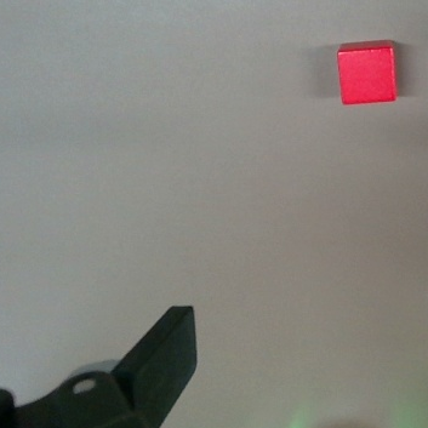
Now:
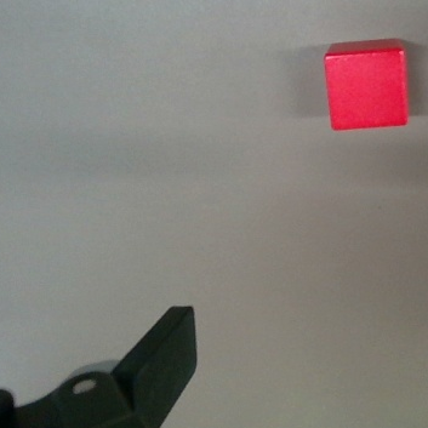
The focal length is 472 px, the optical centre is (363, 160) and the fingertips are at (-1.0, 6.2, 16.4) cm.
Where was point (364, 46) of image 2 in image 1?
[365, 45]
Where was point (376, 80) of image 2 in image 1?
[373, 69]
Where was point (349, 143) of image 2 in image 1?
[354, 115]
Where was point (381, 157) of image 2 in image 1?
[377, 126]
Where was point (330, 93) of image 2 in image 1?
[341, 78]
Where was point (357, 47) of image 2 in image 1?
[360, 46]
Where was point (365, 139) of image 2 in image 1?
[365, 111]
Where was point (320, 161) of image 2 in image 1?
[332, 129]
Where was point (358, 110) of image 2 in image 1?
[361, 90]
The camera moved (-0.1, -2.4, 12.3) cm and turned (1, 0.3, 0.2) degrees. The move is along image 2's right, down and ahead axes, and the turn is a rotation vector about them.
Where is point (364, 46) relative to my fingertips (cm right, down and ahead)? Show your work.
Match in image 1: (365, 45)
Lens distortion: small
Without the rotation = (365, 45) rotated by (-1, -0.3, -0.2) degrees = (362, 54)
Parallax in y = 54 - 46 = 8 px, too small to triangulate
Depth ~ 30.0 cm
Right of the camera = (x - centre x) * depth / focal length = (364 - 363) * 30.0 / 472 = 0.1 cm
Down from the camera = (y - centre y) * depth / focal length = (46 - 160) * 30.0 / 472 = -7.2 cm
From the fingertips = (right, down, depth) - fingertips = (0.1, -7.2, 30.0) - (-1.0, 6.2, 16.4) = (1.1, -13.4, 13.6) cm
Between the fingers? no
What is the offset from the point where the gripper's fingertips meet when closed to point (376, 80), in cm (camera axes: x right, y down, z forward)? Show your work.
Match in image 1: (373, 69)
Lens distortion: small
Without the rotation = (373, 69) rotated by (-1, -0.3, -0.2) degrees = (370, 77)
Parallax in x = 370 - 376 = -6 px, too small to triangulate
Depth ~ 28.9 cm
Right of the camera = (x - centre x) * depth / focal length = (376 - 363) * 28.9 / 472 = 0.8 cm
Down from the camera = (y - centre y) * depth / focal length = (80 - 160) * 28.9 / 472 = -4.9 cm
From the fingertips = (right, down, depth) - fingertips = (0.8, -4.9, 28.9) - (-1.0, 6.2, 16.4) = (1.8, -11.1, 12.5) cm
Between the fingers? no
